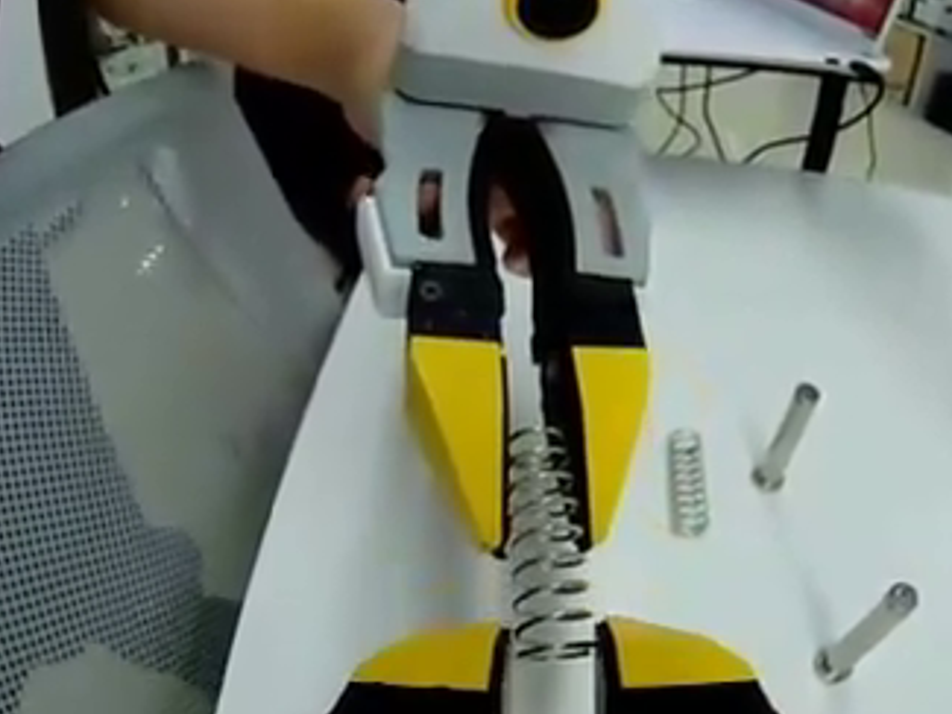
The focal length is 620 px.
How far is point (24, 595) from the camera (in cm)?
14.6
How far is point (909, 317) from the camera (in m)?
0.400
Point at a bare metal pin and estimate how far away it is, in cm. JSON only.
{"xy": [842, 656], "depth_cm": 19.2}
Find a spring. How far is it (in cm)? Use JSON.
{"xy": [543, 510], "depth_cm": 13.2}
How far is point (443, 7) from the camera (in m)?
0.144
